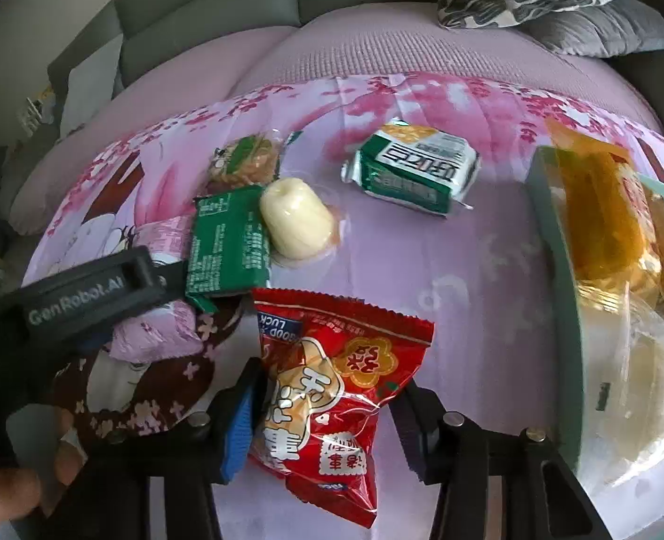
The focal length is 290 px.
Operator: Give a pixel on a red snack bag, and its distance along the optical axis in mm.
Robot: column 332, row 399, 86 mm
